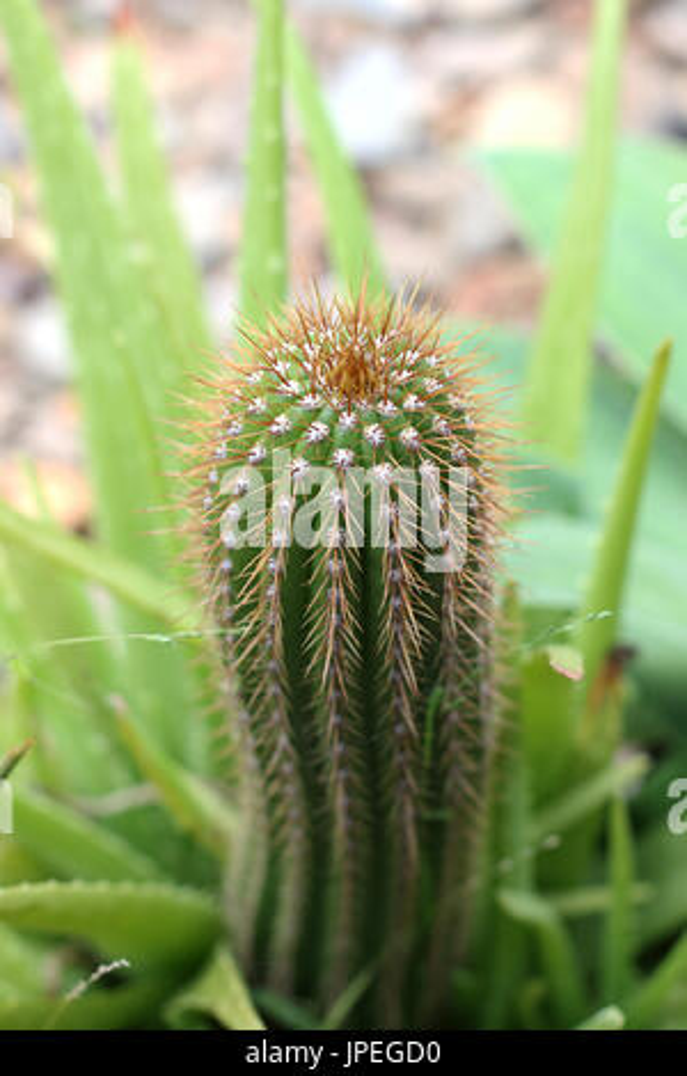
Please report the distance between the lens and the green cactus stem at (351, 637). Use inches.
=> Close to 15.8 in.
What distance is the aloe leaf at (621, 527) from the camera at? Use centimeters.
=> Estimated at 48.3 cm.
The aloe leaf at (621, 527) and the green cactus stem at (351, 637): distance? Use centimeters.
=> Roughly 11.5 cm.
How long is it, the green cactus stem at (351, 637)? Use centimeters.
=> 17.1 cm, roughly.
